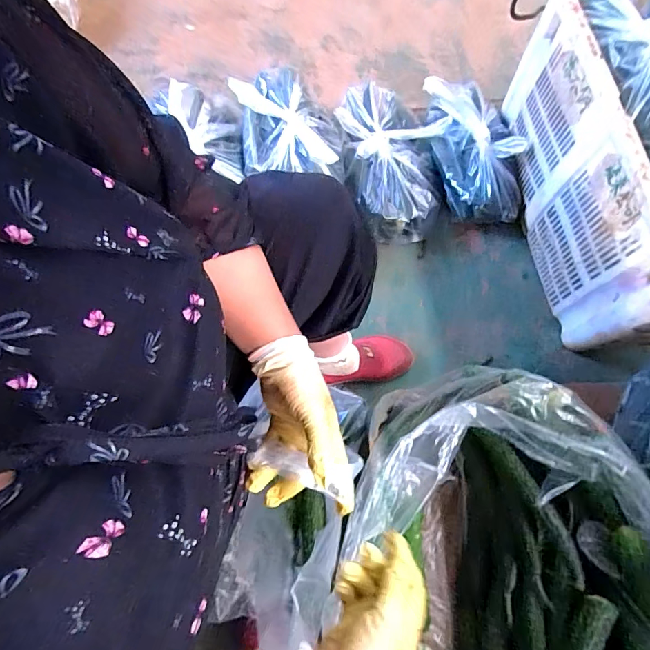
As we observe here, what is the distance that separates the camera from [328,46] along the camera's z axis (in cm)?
103.7

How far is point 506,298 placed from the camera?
901mm

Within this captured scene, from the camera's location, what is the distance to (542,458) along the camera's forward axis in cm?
49.7

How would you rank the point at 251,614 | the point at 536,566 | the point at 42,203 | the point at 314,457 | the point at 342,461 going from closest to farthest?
the point at 42,203 → the point at 314,457 → the point at 342,461 → the point at 536,566 → the point at 251,614

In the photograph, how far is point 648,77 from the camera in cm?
63.9

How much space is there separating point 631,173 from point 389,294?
0.450m

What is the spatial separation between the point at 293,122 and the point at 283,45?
17.09 inches

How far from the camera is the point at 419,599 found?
1.236ft

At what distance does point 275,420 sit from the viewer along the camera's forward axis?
0.417 m

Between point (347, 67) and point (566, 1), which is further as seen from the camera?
point (347, 67)

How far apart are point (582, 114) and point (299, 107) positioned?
497 mm

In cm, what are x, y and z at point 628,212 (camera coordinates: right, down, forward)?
(45.3, -16.8, 60.5)

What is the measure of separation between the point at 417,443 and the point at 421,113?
835 millimetres

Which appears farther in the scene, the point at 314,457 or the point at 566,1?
the point at 566,1

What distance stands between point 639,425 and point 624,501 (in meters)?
0.144

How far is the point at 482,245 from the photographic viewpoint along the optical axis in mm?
938

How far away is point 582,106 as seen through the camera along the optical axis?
26.67 inches

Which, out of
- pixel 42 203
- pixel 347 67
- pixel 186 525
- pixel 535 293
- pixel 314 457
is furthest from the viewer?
pixel 347 67

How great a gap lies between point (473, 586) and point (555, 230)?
2.150 ft

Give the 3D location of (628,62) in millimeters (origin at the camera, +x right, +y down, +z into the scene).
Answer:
(482, -416, 642)

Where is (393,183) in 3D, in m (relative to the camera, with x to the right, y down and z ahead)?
(0.144, -0.298, 0.850)

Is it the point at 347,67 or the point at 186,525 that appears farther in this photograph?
the point at 347,67

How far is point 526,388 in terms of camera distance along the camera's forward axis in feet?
1.706
